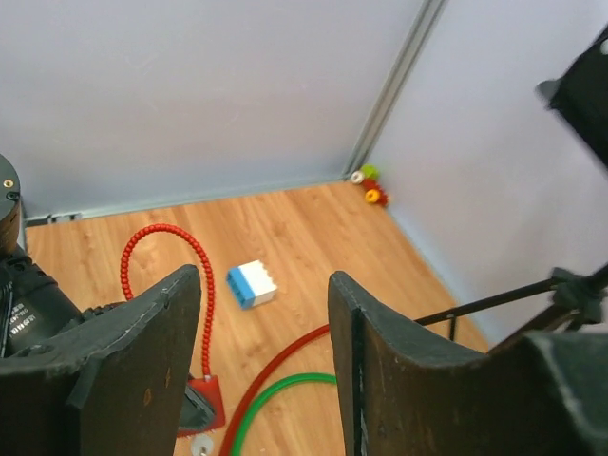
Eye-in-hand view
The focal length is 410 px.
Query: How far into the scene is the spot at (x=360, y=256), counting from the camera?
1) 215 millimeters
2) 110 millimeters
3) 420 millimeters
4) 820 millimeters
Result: 4
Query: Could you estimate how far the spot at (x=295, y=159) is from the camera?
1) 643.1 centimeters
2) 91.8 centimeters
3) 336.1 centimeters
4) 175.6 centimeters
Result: 2
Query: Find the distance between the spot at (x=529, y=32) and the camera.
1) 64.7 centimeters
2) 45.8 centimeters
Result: 1
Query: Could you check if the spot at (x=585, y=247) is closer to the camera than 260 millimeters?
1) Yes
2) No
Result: 2
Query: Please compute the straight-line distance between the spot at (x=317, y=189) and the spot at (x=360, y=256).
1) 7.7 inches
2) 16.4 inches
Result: 1
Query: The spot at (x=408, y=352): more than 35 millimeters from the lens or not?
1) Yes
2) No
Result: 1
